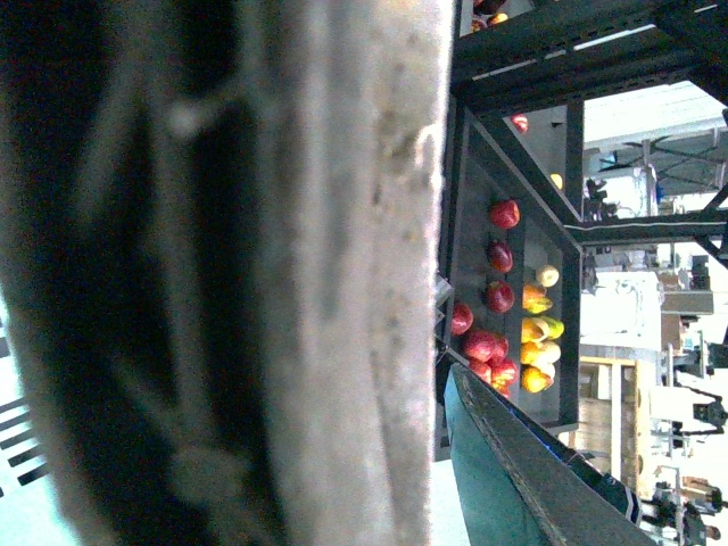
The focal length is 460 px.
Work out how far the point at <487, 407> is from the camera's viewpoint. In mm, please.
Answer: 71
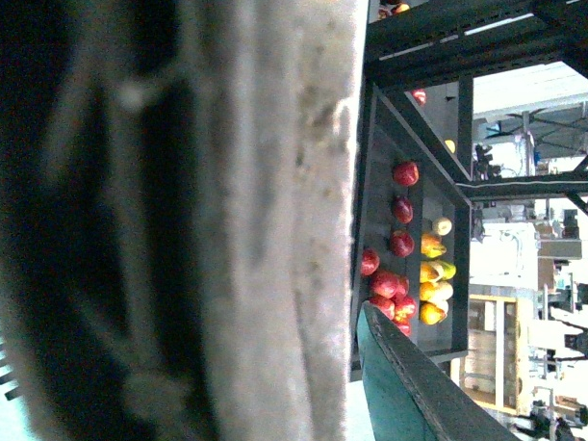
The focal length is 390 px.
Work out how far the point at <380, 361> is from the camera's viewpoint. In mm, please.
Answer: 81
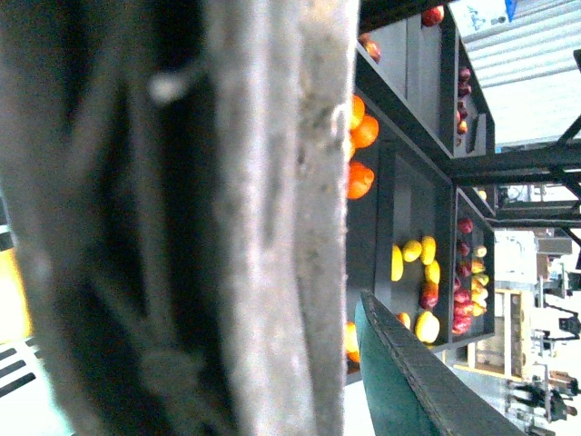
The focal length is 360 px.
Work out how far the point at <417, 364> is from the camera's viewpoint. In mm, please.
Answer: 71
